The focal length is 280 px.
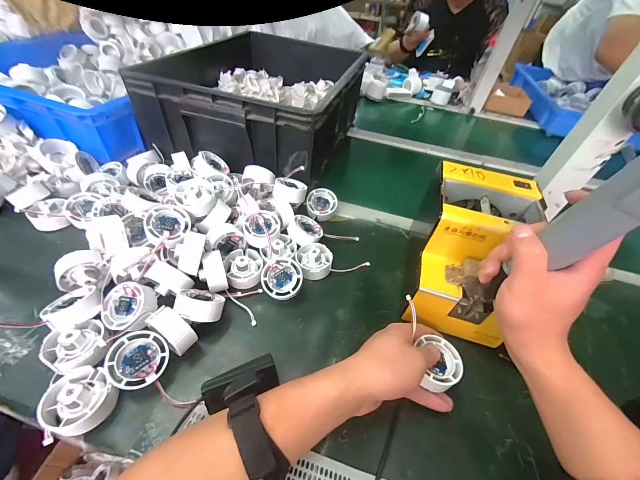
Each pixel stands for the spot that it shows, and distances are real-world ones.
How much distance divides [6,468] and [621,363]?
118.0 centimetres

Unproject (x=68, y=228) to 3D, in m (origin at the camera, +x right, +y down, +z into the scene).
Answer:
(-0.409, -0.019, 0.454)

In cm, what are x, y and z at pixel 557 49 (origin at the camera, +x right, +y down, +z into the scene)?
(99.1, -79.3, 116.4)

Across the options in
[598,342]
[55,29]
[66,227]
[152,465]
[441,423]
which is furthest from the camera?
[55,29]

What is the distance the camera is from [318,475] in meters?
0.251

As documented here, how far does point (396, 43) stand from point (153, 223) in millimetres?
1498

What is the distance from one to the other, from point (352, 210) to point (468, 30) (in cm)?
140.0

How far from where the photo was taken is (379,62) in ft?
3.855

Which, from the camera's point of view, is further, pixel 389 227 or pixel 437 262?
pixel 389 227

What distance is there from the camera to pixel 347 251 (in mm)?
453

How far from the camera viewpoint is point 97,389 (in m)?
0.274

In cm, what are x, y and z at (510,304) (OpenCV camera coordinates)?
(15.9, 5.4, 23.3)

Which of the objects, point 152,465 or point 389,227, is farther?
point 389,227

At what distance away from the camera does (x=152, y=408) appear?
280 millimetres

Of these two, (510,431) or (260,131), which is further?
(260,131)

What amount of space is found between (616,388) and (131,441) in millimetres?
552

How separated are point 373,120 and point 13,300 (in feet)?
3.397

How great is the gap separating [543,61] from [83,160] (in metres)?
1.745

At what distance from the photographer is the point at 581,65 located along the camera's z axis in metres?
1.062

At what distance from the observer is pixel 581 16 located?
3.446 ft

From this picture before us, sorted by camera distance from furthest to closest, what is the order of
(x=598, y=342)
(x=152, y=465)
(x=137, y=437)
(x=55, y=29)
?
(x=55, y=29)
(x=598, y=342)
(x=137, y=437)
(x=152, y=465)

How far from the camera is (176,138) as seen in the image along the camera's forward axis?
0.524m

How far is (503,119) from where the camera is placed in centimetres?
95.0
